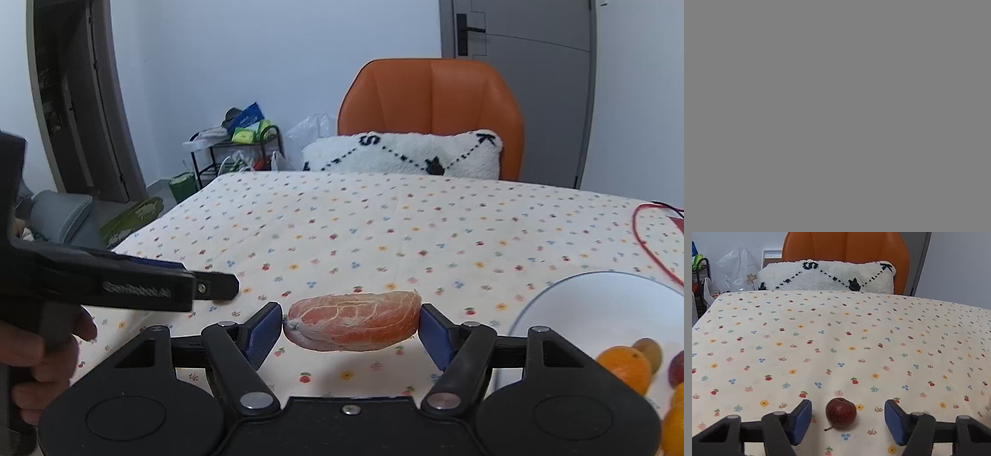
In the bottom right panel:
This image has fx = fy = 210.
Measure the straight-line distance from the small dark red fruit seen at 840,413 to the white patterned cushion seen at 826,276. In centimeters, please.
It comes to 57.0 centimeters.
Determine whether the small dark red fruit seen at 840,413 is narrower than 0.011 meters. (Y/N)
N
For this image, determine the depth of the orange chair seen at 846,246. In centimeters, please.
About 76.1 centimeters.
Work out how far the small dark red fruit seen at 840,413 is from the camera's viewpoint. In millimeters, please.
Estimated at 160 millimeters.
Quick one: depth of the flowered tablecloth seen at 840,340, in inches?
The flowered tablecloth seen at 840,340 sits about 10.6 inches away.
